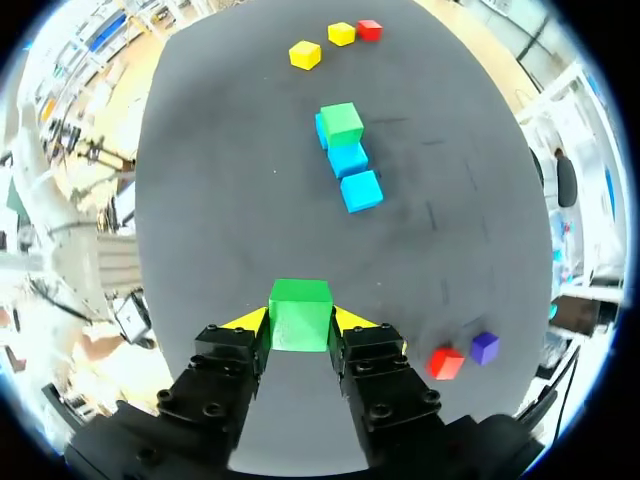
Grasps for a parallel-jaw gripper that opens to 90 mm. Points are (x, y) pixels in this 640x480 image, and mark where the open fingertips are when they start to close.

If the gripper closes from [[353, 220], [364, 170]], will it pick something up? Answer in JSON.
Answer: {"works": false, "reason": "blocked"}

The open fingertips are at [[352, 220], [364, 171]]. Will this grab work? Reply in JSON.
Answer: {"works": false, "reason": "blocked"}

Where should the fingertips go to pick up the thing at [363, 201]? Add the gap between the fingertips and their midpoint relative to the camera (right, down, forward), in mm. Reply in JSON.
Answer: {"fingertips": [[334, 202], [382, 187]], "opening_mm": 53, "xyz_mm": [53, -38, 205]}

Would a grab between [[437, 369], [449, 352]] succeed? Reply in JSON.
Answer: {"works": false, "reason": "too_narrow"}

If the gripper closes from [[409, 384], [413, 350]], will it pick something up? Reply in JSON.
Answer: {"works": false, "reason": "misses"}

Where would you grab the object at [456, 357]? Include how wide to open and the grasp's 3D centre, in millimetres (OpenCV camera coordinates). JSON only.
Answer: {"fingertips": [[429, 382], [458, 337]], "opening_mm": 68, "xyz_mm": [169, 157, 182]}

